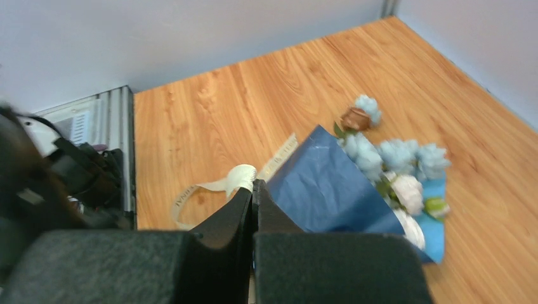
- which way from the paper at (x=323, y=190) is the gripper in the image, left or right?
- Left.
- Horizontally in the frame, is the hand to the right or left of the flowers at (x=400, y=158)?
- Left.
- do the fingertips undershoot the paper at (x=323, y=190) when the gripper goes 50 mm forward?
- Yes.
- fingertips past the flowers at (x=400, y=158) after moving the gripper 400 mm forward?
- Yes.
